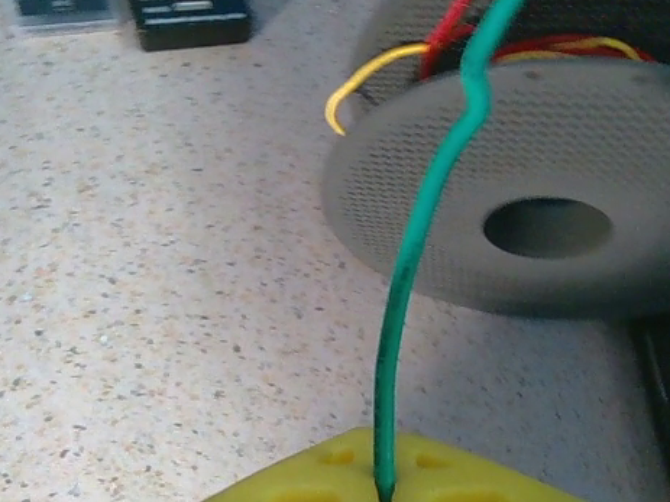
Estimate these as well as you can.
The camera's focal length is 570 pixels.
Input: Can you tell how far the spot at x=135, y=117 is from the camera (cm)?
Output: Somewhere near 32.9 cm.
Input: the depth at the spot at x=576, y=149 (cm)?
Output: Around 18.3 cm.
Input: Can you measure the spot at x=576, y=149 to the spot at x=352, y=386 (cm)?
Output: About 17.1 cm, straight-line.
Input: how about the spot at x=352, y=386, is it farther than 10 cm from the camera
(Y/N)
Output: Y.
